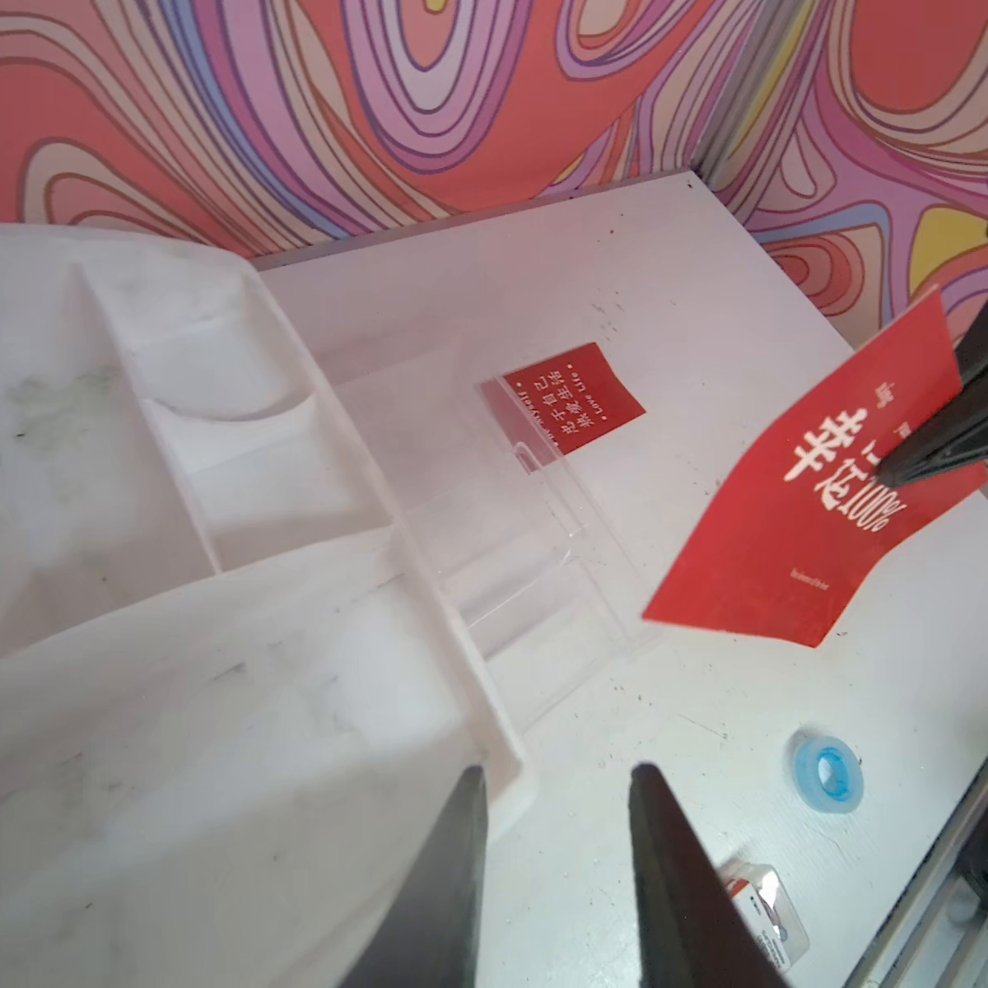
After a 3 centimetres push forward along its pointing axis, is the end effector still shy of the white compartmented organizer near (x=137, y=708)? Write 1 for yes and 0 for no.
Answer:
1
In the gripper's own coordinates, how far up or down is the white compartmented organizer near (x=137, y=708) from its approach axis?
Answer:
The TCP, moving up or down in the gripper's frame to center on the white compartmented organizer near (x=137, y=708), needs to go 4.7 centimetres down.
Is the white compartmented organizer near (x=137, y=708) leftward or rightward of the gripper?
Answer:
To bring the tool in line with the white compartmented organizer near (x=137, y=708), nudge it left.
